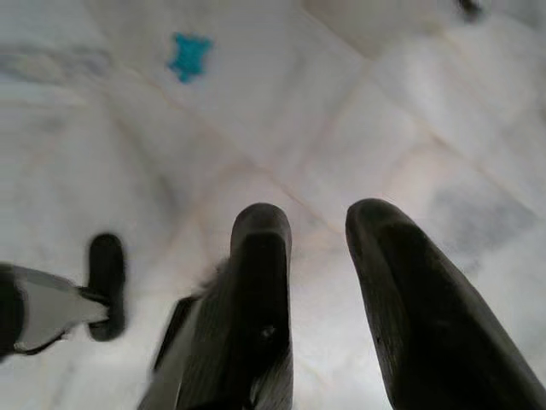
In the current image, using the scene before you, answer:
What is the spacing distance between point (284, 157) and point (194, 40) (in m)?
0.276

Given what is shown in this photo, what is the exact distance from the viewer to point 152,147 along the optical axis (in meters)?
0.650

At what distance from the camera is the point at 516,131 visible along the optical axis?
63.8 cm

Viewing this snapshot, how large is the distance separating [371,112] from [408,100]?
7.3cm

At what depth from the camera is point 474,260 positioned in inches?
25.05

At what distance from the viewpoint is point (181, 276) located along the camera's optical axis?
0.647 meters

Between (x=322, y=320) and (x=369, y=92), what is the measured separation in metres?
0.436

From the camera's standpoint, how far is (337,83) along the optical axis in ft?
2.120

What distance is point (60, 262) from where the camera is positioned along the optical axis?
25.81 inches

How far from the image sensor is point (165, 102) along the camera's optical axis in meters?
0.650

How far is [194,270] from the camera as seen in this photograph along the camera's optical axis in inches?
25.44

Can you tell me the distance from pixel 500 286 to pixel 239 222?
2.294 ft

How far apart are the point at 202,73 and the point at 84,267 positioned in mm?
432

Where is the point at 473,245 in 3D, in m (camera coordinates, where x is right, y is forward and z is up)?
(0.373, 0.637, -0.078)

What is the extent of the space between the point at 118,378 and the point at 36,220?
340mm

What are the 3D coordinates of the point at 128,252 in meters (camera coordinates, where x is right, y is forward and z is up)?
(-0.274, 0.650, -0.093)

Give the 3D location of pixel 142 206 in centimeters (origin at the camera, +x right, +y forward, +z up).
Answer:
(-24.8, 65.0, -0.6)

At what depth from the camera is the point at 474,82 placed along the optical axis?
642 millimetres
